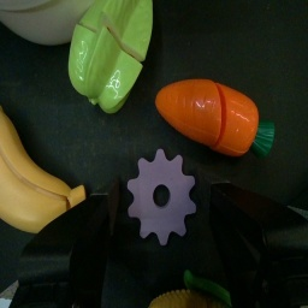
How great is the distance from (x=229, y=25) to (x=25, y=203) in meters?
0.185

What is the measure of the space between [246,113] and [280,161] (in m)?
0.058

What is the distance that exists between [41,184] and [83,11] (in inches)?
3.66

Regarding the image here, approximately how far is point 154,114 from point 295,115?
118 mm

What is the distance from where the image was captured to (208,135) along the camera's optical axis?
0.130 metres

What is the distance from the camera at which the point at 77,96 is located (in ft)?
0.501

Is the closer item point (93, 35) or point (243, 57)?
point (93, 35)

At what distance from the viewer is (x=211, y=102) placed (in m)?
0.126

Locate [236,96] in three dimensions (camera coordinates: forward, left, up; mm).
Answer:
(129, -56, 30)

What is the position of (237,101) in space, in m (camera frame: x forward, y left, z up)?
(0.127, -0.056, 0.027)

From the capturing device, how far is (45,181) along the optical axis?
0.132 m

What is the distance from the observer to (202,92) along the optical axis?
128 millimetres

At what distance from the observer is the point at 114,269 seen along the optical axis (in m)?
0.150

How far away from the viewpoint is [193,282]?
0.438 feet

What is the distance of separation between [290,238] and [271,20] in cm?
14.6

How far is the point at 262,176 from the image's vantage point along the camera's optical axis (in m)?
0.155

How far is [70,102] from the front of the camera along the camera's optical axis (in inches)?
6.00

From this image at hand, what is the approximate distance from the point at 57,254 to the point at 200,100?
10.4cm

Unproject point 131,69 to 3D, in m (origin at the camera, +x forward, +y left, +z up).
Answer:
(0.125, 0.015, 0.043)
